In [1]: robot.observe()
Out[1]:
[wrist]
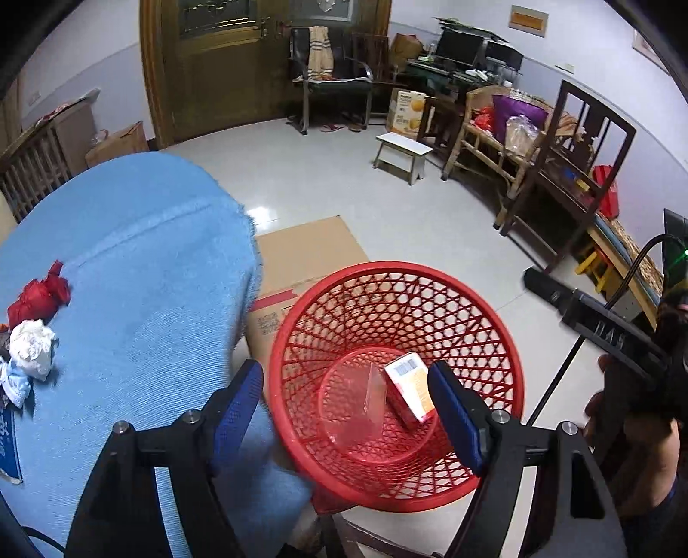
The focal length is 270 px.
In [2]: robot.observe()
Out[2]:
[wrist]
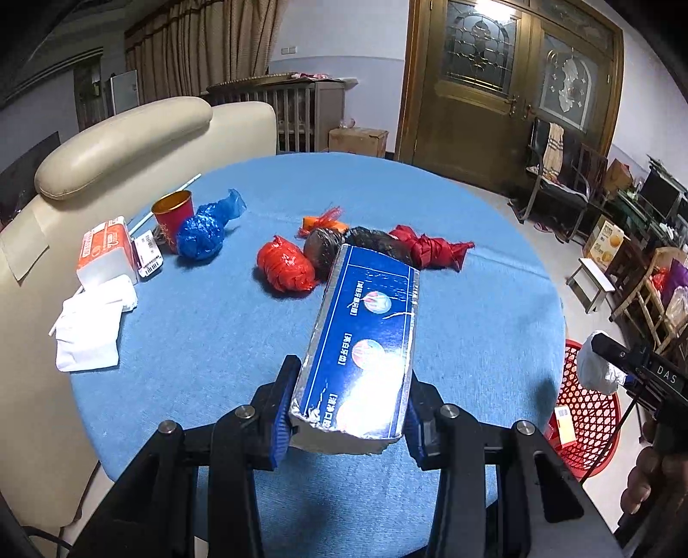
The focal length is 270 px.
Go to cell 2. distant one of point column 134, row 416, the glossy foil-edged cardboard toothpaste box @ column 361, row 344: point column 134, row 416
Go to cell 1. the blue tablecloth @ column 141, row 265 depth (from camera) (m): 0.190
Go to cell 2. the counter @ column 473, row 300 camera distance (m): 0.314
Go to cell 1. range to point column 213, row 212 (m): 0.244
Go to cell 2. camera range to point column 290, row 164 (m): 0.647
